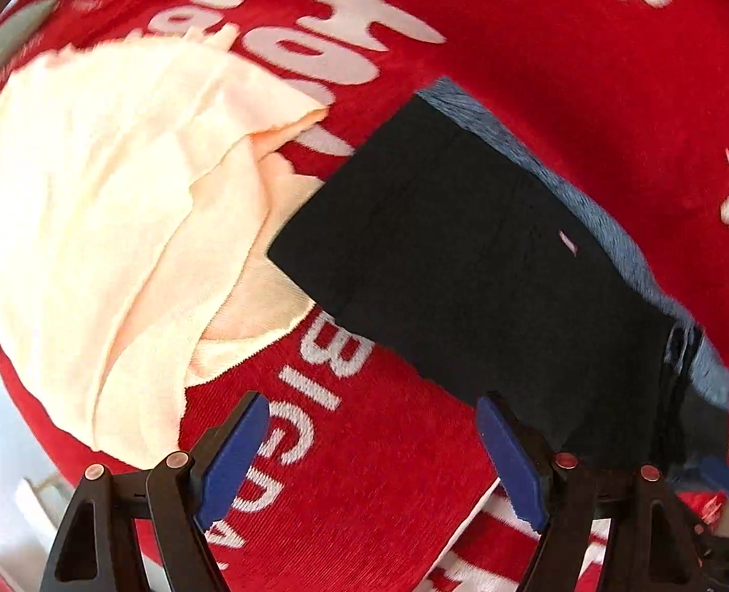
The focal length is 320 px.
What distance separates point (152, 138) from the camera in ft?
0.48

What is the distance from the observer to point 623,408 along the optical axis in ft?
0.58

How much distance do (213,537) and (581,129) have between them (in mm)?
396

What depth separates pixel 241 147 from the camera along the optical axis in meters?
0.16

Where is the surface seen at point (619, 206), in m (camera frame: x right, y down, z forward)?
(0.247, -0.090, 0.229)

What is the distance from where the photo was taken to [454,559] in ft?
0.51

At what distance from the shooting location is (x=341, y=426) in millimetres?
154

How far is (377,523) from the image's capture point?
0.15 meters

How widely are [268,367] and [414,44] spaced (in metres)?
0.29

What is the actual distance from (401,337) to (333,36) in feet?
0.90

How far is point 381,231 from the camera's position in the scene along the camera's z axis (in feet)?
0.52

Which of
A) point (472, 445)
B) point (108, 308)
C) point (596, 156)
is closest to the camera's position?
point (108, 308)

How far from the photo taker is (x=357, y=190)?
0.16 m

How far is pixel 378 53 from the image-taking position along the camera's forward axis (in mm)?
226

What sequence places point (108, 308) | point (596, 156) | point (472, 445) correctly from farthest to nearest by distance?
1. point (596, 156)
2. point (472, 445)
3. point (108, 308)

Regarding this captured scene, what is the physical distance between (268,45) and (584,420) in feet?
1.26

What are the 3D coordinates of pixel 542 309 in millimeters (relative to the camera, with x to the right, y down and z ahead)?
(110, 8, 176)

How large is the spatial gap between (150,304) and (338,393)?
0.11 metres

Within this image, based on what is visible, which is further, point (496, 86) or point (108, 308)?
point (496, 86)

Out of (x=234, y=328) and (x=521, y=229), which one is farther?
(x=521, y=229)

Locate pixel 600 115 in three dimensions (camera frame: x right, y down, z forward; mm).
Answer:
(192, -151, 177)

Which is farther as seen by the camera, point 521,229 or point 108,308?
point 521,229

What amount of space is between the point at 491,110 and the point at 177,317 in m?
0.28
